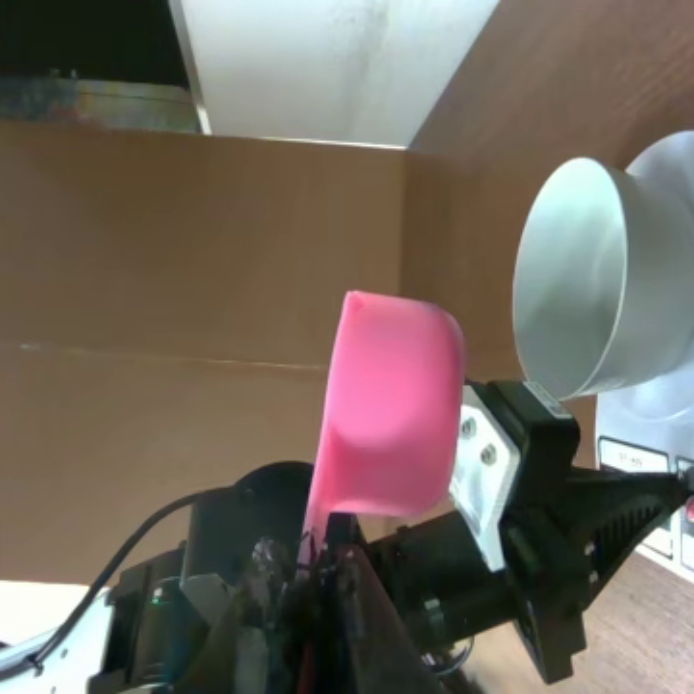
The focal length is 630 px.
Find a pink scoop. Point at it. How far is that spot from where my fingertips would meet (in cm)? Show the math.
Where the fingertips would meet: at (321, 576), depth: about 9.5 cm
Pink scoop: at (386, 455), depth: about 10.7 cm
Ahead = object depth - fingertip depth = 10.7 - 9.5 = 1.2 cm
Right of the fingertips: about 1.1 cm
Down from the fingertips: about -1.6 cm
Straight-line distance = sqrt(ahead^2 + right^2 + down^2) = sqrt(1.2^2 + 1.1^2 + (-1.6)^2) = 2.3 cm
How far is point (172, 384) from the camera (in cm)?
110.7
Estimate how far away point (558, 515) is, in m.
0.277
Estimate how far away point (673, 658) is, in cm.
33.7
